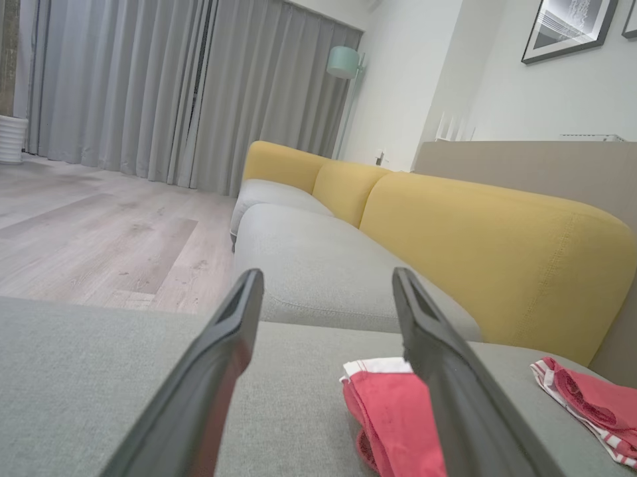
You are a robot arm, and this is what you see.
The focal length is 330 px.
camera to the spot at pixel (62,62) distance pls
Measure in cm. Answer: 289.3cm
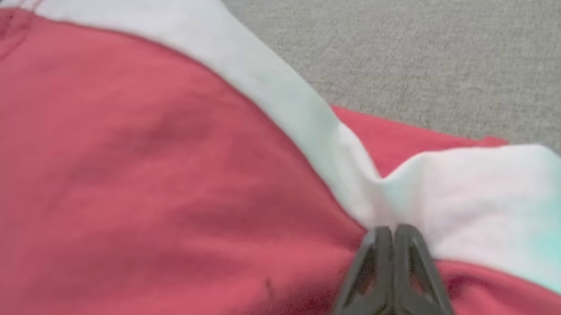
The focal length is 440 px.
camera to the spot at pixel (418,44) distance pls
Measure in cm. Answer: 16.6cm
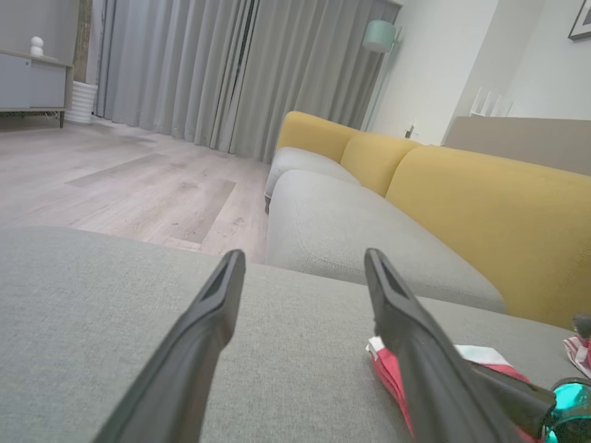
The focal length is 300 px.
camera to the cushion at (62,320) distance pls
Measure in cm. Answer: 24.2cm
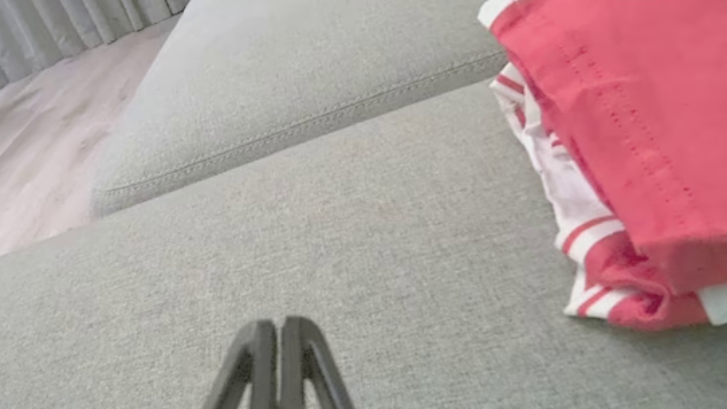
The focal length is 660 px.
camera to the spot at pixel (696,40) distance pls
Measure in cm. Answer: 20.9cm
